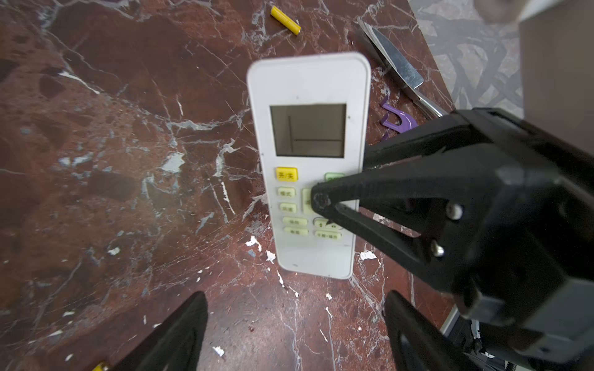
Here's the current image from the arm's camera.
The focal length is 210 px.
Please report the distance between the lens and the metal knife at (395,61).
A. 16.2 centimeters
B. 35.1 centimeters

B.

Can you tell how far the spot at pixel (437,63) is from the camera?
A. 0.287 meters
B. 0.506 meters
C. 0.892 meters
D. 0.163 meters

B.

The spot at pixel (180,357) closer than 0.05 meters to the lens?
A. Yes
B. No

B.

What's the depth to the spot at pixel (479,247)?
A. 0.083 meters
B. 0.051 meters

A.

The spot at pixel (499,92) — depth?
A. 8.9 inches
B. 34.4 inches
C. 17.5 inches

C.

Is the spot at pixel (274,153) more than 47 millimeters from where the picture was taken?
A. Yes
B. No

A.

